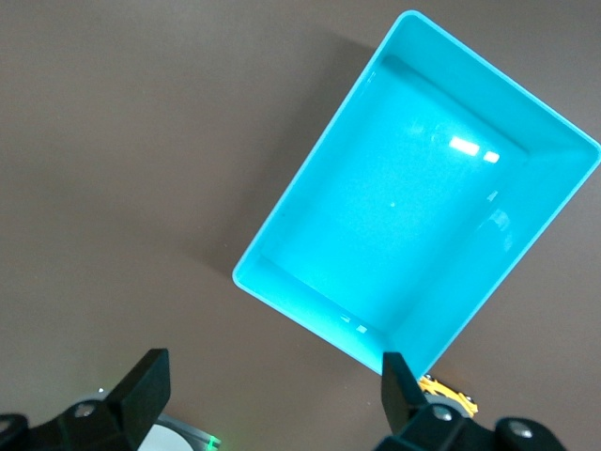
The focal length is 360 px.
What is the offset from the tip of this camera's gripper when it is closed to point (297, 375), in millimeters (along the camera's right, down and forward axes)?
(3, 154, 359)

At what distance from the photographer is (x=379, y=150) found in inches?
17.78

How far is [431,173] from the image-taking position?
0.455m

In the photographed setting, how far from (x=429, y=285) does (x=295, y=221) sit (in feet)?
0.647

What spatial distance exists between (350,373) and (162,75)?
0.469 metres

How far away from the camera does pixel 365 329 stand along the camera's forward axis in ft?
1.564

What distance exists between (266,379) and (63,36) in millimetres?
521

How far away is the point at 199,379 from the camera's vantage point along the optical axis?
531mm

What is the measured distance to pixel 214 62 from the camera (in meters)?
0.440

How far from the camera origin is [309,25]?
1.400 ft

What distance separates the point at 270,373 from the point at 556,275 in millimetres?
411

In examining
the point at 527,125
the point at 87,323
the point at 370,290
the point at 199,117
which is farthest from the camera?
the point at 87,323

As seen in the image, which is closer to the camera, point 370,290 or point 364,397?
point 370,290

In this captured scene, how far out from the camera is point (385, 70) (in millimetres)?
433

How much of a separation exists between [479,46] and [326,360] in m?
0.448

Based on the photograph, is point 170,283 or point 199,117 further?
point 170,283

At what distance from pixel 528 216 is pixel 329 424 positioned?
1.298 ft

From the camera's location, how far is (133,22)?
0.434 metres

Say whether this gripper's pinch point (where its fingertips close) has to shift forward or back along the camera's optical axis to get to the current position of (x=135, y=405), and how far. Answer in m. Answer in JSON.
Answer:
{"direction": "back", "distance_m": 0.044}

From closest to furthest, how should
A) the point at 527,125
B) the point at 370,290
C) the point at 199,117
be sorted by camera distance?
the point at 527,125 → the point at 199,117 → the point at 370,290

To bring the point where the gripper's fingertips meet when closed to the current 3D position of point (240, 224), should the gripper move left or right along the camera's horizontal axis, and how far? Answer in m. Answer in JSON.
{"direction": "left", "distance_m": 0.071}

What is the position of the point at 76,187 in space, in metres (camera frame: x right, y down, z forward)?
(-0.301, -0.053, 0.479)

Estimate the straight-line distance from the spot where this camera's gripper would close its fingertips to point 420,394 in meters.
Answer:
0.069

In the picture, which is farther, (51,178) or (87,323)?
(87,323)

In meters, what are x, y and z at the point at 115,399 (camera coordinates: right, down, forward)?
(-0.059, 0.055, 0.114)

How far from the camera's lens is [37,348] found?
21.00 inches

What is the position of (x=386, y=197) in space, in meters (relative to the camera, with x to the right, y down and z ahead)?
(0.107, -0.037, 0.463)
